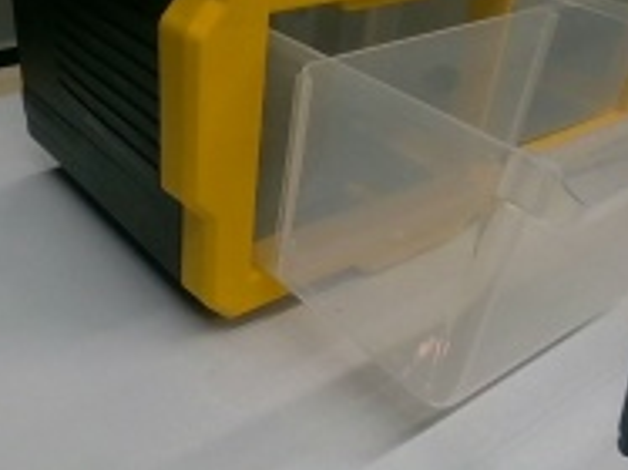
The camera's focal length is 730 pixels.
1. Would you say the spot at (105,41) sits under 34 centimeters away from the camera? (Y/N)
Y
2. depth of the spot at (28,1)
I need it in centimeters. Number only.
28.3
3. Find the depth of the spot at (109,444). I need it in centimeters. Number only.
21.0
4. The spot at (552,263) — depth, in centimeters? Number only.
20.9
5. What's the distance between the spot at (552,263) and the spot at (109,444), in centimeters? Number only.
13.6
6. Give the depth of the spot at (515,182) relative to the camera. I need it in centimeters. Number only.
16.1
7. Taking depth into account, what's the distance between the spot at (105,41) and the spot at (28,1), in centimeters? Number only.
6.7
